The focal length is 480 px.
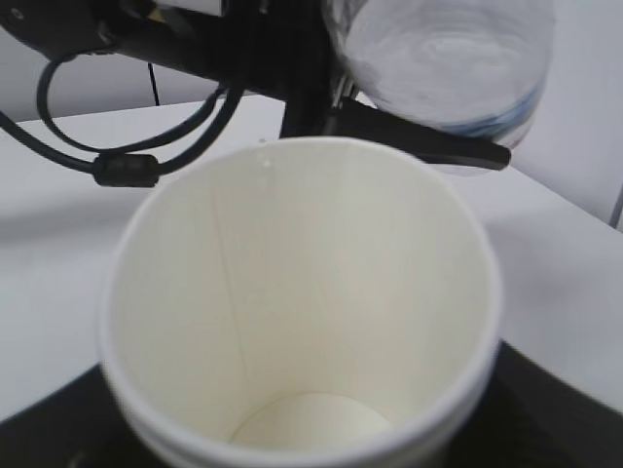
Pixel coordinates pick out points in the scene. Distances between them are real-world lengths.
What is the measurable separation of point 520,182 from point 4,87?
0.59m

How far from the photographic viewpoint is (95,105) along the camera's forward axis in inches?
24.77

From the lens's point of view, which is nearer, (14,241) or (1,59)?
(14,241)

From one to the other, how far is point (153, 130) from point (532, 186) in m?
0.42

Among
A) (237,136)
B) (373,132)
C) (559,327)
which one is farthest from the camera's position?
(237,136)

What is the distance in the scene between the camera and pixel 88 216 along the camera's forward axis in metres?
0.41

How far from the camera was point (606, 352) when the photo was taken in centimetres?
25.9

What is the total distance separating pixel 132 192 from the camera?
1.450 feet

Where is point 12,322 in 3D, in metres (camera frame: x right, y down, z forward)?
(-0.185, 0.065, 0.296)

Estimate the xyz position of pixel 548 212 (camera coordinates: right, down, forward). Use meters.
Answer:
(0.189, -0.003, 0.386)

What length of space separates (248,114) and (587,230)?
41.2 centimetres

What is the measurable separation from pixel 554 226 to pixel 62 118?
0.57m

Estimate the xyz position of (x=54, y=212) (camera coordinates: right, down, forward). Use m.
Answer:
(-0.223, -0.004, 0.414)

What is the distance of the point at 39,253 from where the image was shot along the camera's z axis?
1.186ft

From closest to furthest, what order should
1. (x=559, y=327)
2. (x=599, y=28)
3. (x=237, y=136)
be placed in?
(x=559, y=327), (x=599, y=28), (x=237, y=136)

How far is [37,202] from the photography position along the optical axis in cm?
43.1

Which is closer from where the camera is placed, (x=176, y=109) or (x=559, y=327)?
(x=559, y=327)

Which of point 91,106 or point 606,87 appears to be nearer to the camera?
point 606,87

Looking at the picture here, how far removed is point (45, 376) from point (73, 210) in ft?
0.64

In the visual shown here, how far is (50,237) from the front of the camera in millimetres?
380

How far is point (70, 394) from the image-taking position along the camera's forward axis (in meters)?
0.07

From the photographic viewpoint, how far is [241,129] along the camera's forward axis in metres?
0.57

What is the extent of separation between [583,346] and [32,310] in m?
0.33
